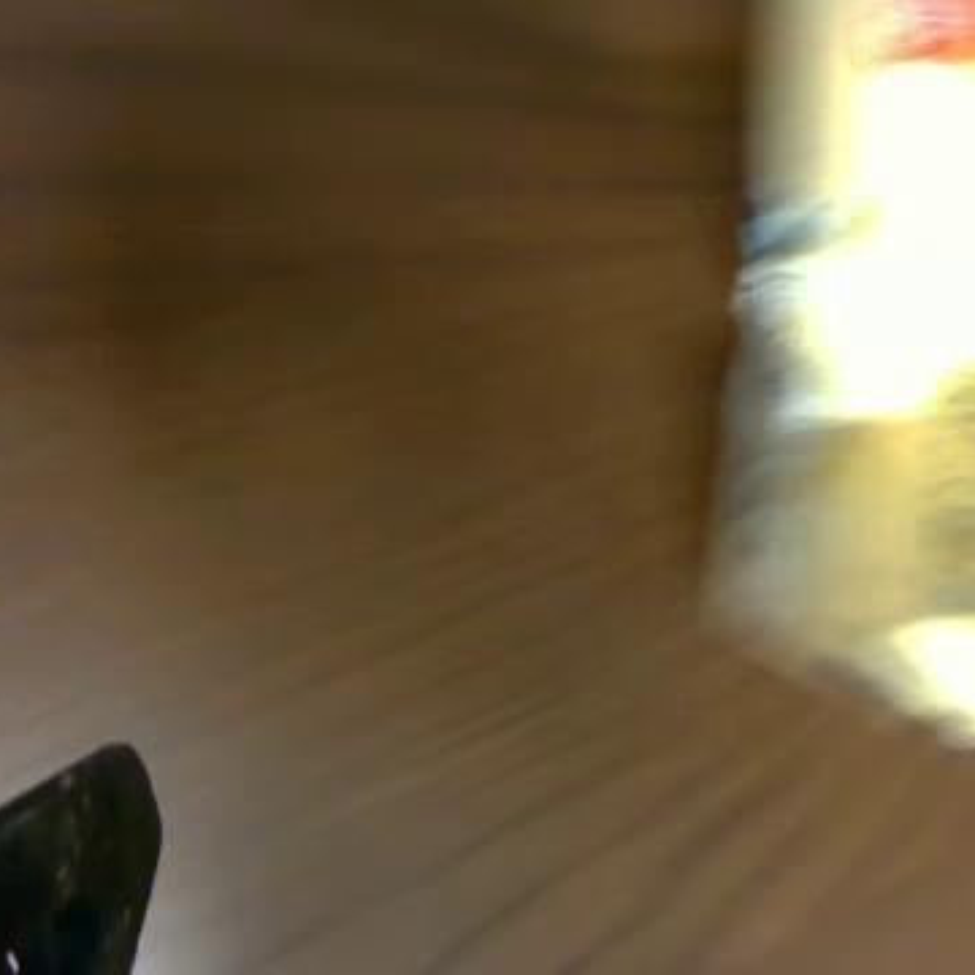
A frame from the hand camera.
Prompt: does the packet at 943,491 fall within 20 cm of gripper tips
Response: Yes

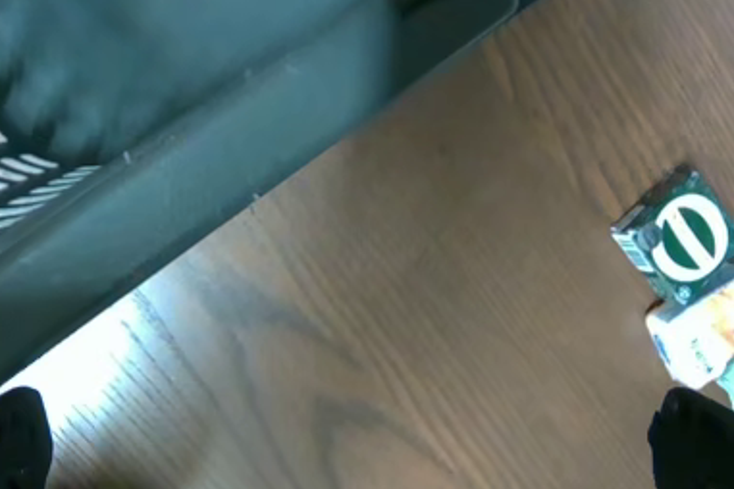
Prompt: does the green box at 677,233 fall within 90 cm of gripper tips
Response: Yes

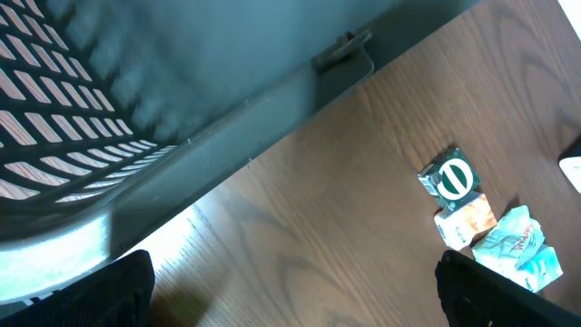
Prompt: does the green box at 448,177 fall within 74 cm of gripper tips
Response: Yes

